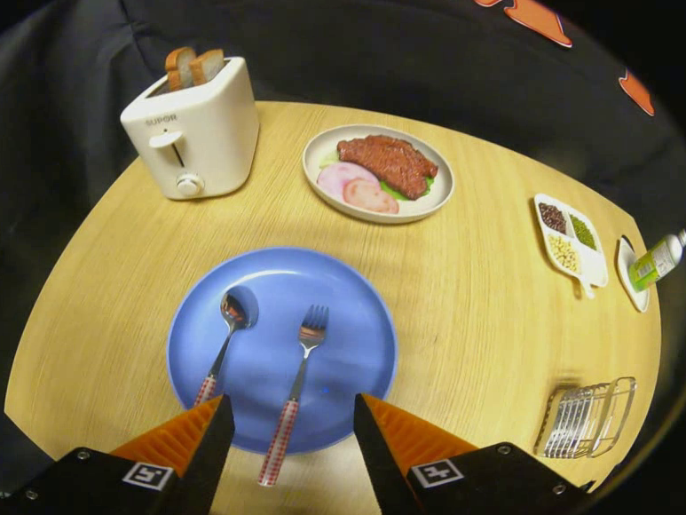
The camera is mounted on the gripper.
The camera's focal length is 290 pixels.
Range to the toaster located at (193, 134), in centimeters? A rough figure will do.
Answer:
Roughly 24 cm from the viewpoint.
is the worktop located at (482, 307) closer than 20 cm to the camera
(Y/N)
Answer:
N.
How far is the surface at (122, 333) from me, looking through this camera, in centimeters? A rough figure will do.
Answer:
23 cm or so.
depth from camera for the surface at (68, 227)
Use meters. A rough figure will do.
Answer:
Somewhere near 0.55 m.
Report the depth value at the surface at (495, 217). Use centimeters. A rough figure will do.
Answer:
Approximately 35 cm.
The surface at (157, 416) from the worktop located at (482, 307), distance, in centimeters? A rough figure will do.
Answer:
Approximately 35 cm.
